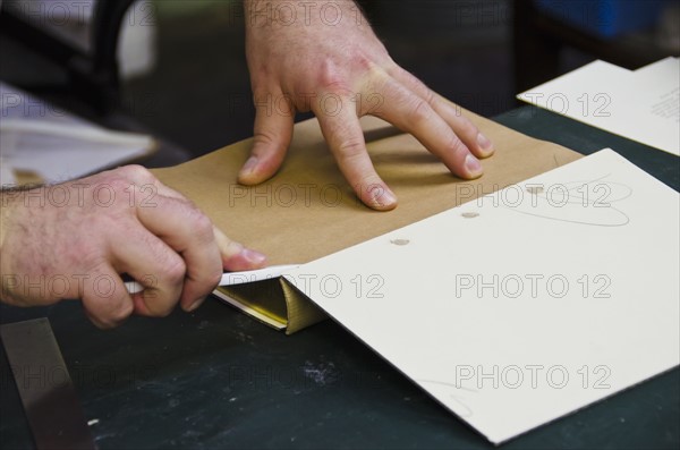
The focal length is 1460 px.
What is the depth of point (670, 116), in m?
1.210
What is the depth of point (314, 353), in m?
0.975
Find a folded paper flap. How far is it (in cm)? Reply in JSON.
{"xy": [331, 202], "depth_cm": 110.1}
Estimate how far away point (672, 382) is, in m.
0.914
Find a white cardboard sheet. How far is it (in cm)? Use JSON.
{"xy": [520, 296], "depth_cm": 96.0}
